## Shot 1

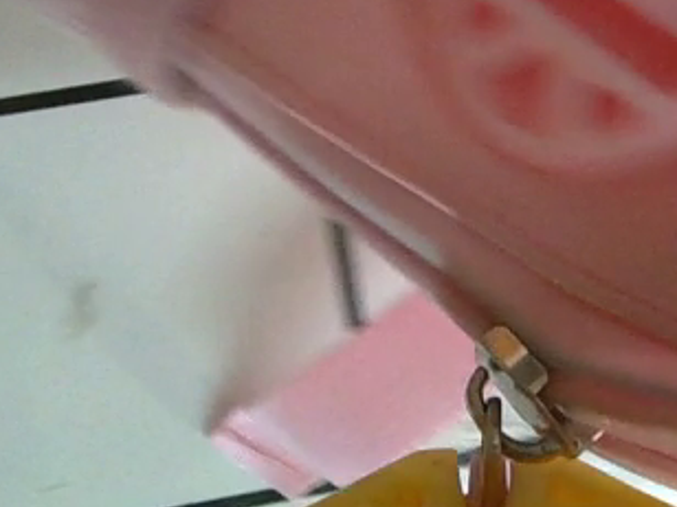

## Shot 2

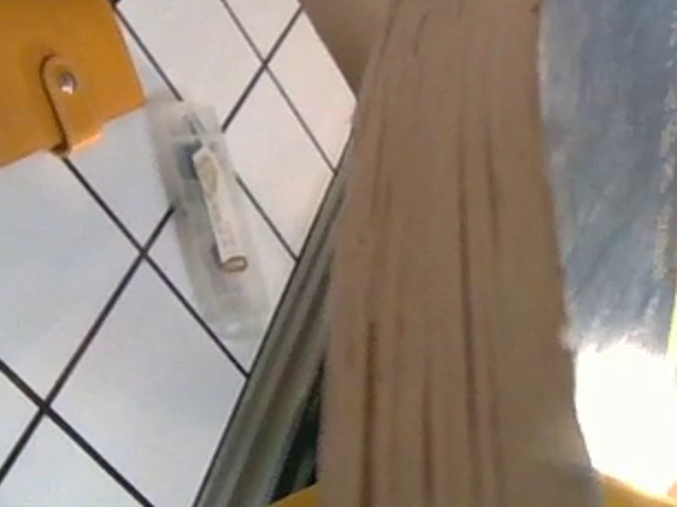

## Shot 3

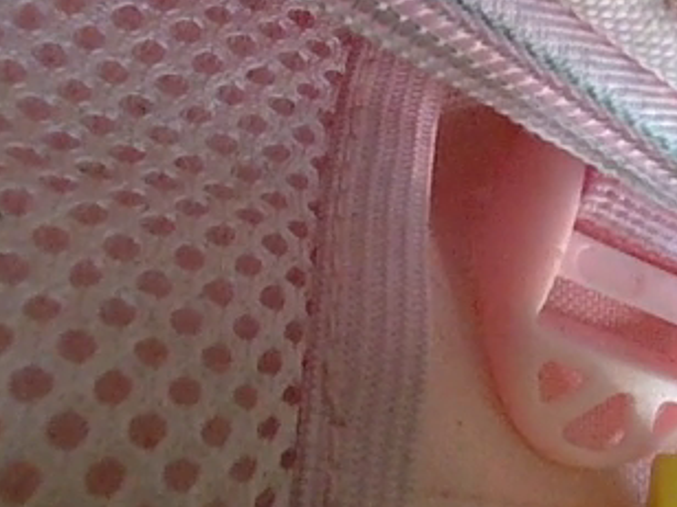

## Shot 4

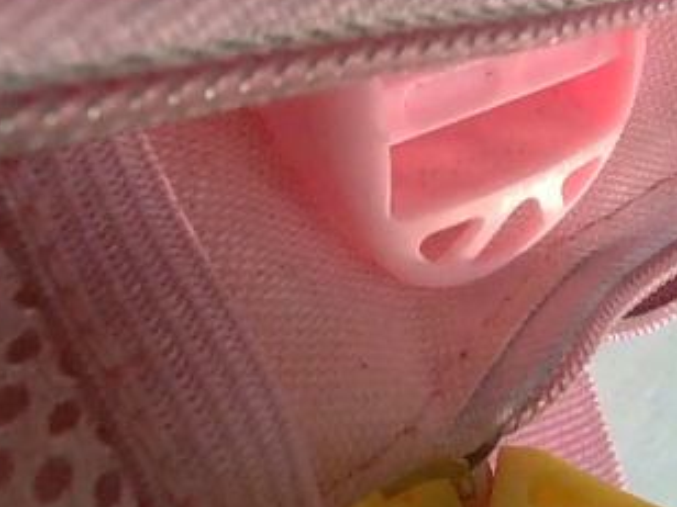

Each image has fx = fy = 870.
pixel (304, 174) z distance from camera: 7.4 centimetres
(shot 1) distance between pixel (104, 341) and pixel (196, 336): 2.1 centimetres
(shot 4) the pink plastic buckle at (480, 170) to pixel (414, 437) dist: 2.7 centimetres
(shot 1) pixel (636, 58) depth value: 13.4 centimetres
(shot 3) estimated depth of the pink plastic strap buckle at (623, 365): 7.8 centimetres
